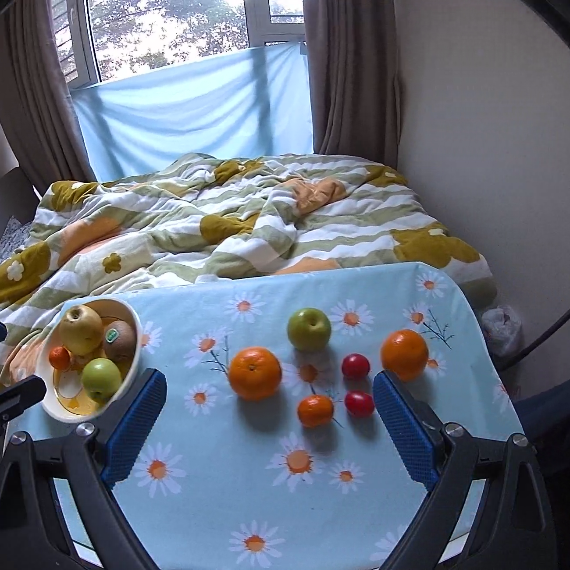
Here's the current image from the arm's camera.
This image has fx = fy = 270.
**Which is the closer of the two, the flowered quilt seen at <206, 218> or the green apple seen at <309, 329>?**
The green apple

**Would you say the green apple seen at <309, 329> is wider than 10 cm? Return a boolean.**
False

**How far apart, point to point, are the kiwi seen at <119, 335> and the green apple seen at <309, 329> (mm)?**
236 mm

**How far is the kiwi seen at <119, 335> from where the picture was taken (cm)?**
31 cm

